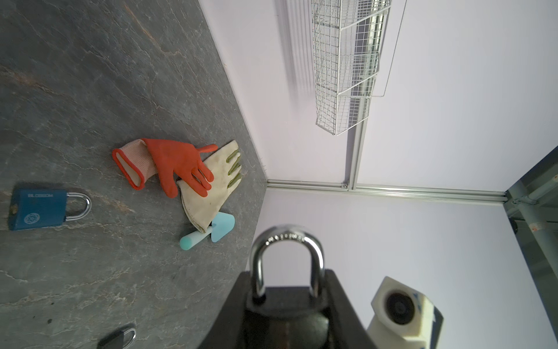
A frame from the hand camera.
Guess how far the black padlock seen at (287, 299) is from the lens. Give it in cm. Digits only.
7.6
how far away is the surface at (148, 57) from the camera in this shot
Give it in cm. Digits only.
32.3
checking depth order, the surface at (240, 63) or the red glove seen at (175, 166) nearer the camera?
red glove seen at (175, 166)
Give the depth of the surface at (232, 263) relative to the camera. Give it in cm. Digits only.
62.1
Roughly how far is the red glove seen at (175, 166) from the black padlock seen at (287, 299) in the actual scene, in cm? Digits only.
34.1
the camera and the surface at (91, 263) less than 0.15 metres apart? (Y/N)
N
